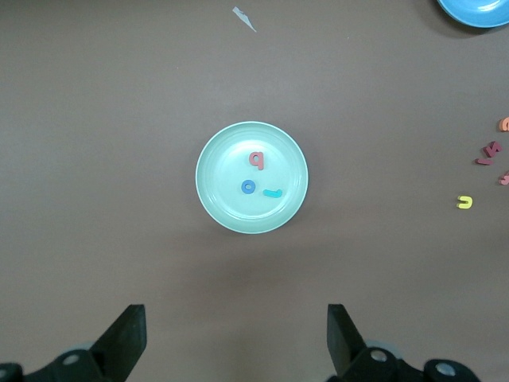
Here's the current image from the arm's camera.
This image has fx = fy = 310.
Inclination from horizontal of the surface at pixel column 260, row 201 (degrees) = 3
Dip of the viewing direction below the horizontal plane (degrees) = 82
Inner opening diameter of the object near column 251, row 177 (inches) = 7.3
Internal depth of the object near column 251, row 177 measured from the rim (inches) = 0.8
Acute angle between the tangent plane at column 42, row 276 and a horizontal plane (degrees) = 0
